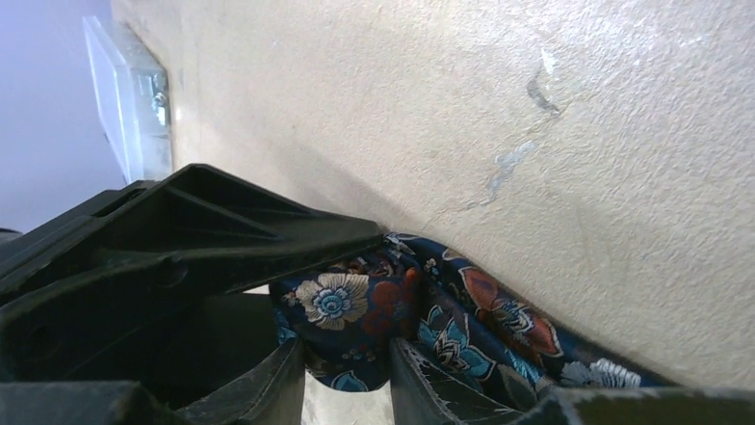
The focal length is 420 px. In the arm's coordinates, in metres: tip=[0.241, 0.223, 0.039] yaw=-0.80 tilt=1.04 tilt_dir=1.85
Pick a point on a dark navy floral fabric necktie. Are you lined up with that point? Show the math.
Dark navy floral fabric necktie: pixel (333, 301)
Spot straight below the gripper: (418, 313)
Offset right in the image ≈ 0.000 m
Offset up in the image ≈ 0.017 m
Image right, in the arm's axes = (cos(yaw), sin(yaw)) = (cos(-0.80), sin(-0.80)) = (0.697, -0.717)
Image up, in the arm's axes = (-sin(yaw), cos(yaw)) = (0.717, 0.697)
Move = offset right · image right + offset up · image up = 0.000 · (0.697, -0.717) + 0.017 · (0.717, 0.697) = (0.012, 0.012) m
Goal = tip + move = (0.241, 0.223) + (0.012, 0.012) = (0.253, 0.235) m
Distance to move = √(0.012² + 0.012²) = 0.017 m
Lined up (within 0.02 m)? 0.017 < 0.02, so yes
